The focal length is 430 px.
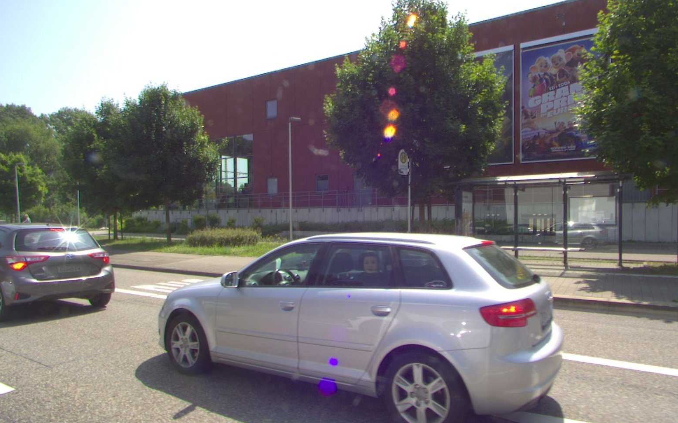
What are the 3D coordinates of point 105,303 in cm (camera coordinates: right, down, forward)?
(-429, 163, 809)

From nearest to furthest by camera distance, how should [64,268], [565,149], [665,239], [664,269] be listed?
[64,268] → [664,269] → [665,239] → [565,149]

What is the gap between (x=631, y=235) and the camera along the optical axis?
19125mm

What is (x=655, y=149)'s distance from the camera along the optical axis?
383 inches

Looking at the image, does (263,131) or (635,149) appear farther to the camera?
(263,131)

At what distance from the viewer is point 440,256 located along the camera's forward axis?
3202 mm

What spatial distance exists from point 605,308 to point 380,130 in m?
7.88

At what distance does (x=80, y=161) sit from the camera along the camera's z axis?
24.8 meters

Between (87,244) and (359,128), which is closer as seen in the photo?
(87,244)

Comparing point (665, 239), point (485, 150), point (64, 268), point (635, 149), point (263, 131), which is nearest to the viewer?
point (64, 268)

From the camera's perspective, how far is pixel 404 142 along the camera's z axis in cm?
1264

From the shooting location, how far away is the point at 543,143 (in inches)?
898

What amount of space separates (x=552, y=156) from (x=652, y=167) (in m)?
12.1

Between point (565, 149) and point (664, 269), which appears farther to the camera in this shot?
point (565, 149)

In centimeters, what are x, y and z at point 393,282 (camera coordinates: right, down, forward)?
(52, 65, 406)

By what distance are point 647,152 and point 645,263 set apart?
12.3 feet

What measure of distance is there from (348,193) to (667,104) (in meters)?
19.6

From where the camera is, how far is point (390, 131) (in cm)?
1248

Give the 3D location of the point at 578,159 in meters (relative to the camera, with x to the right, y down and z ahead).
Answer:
(12.50, -2.63, 21.83)

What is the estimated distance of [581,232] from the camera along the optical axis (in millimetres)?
20290

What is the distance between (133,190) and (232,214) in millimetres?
11237

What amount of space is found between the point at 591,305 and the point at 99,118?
27484mm

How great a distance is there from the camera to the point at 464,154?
1288 centimetres
